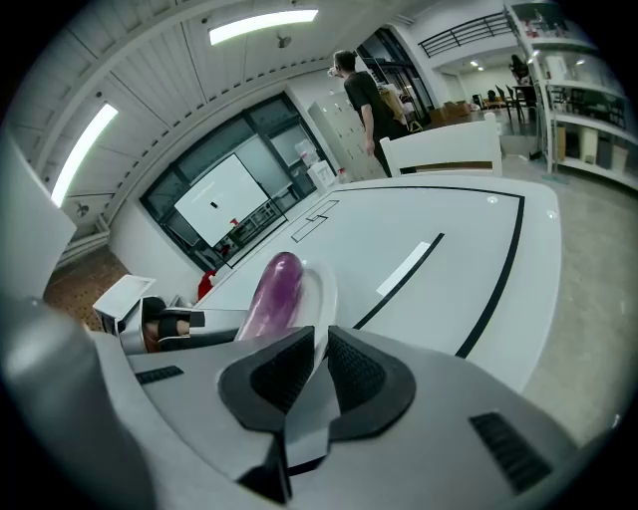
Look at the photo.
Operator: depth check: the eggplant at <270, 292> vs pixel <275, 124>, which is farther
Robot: pixel <275, 124>
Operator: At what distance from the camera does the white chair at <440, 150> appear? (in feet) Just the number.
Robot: 1.0
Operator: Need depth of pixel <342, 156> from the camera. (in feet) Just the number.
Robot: 8.3
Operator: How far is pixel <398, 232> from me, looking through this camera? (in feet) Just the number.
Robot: 0.6
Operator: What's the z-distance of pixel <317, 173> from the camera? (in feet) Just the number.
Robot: 7.7
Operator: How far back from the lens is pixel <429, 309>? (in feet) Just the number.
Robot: 0.3
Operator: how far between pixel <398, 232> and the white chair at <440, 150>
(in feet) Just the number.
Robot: 1.2
